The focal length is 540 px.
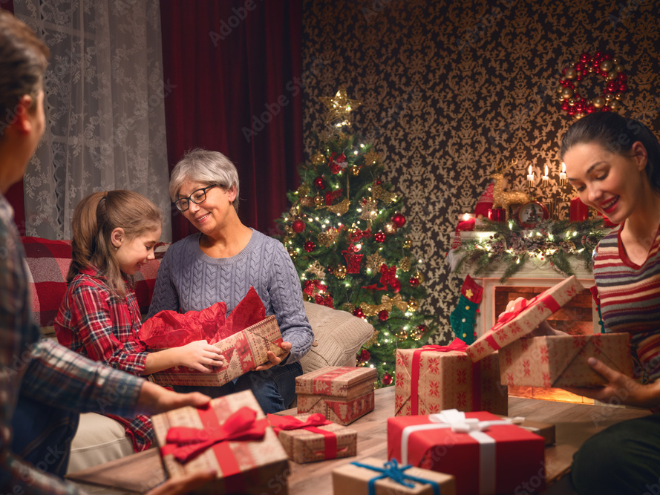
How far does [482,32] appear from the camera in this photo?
458 cm

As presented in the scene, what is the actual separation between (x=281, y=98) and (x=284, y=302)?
315 centimetres

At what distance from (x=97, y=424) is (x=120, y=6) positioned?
2.77 meters

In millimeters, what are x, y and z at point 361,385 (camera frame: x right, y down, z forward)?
(103, 456, 1783)

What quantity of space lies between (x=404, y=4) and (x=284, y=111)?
4.82ft

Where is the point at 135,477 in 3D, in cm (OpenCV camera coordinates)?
(-44, 52, 121)

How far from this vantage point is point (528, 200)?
167 inches

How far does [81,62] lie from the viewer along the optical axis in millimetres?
3200

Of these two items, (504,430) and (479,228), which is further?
(479,228)

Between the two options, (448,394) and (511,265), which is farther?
(511,265)

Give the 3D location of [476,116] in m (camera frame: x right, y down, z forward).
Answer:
(1.25, -1.13, 4.63)

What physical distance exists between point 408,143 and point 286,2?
1762 millimetres

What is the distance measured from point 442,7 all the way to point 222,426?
15.1ft

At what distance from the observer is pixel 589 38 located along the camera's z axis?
13.6 feet

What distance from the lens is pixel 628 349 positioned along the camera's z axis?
1424mm

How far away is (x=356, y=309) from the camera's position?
395 cm

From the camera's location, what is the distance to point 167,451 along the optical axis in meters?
1.01

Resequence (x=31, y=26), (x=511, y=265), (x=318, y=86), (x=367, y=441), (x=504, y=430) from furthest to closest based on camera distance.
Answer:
(x=318, y=86) > (x=511, y=265) > (x=31, y=26) > (x=367, y=441) > (x=504, y=430)

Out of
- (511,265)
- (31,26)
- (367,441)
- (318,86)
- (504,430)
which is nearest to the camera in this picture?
(504,430)

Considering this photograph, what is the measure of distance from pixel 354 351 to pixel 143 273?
115cm

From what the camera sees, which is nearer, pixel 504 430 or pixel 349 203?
pixel 504 430

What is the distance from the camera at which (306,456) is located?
1348 mm
